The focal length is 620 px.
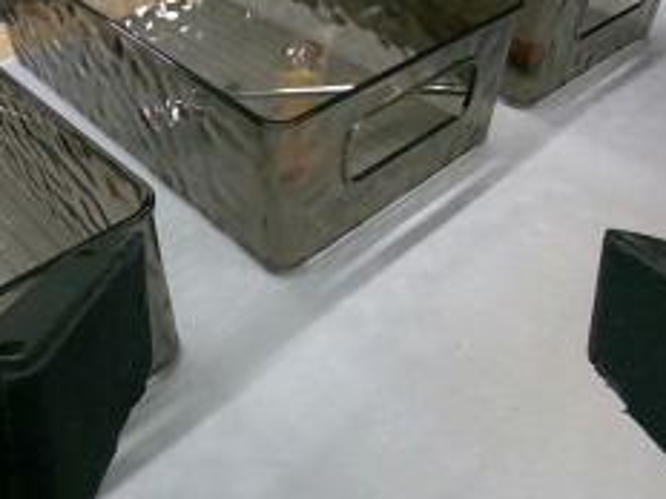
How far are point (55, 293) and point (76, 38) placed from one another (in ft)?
0.837

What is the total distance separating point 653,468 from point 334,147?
15.3cm

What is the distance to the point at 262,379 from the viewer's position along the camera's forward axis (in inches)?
8.86

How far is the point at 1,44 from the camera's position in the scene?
395 mm

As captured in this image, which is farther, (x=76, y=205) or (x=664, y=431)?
(x=76, y=205)

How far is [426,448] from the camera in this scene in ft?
0.683

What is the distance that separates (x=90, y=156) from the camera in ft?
0.650

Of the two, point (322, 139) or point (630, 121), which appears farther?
point (630, 121)

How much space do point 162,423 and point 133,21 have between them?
0.995 ft

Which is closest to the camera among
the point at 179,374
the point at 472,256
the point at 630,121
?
the point at 179,374

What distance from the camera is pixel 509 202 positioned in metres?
0.296

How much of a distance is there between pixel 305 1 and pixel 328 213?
0.192 meters

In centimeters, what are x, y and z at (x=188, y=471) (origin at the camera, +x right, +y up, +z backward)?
(-4.6, -7.1, -20.1)

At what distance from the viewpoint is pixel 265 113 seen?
0.335 metres

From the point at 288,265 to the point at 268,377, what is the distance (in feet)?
0.167

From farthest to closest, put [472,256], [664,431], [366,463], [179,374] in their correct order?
[472,256]
[179,374]
[366,463]
[664,431]

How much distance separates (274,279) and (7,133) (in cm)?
13.0

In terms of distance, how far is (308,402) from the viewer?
8.62 inches

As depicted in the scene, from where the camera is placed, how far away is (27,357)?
0.064 meters

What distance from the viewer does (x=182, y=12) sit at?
0.423 m

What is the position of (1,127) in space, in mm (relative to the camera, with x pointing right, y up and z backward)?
(-143, 53, -263)

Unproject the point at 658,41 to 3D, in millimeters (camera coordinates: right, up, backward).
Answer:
(219, 140, -414)

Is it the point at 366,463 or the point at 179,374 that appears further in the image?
the point at 179,374
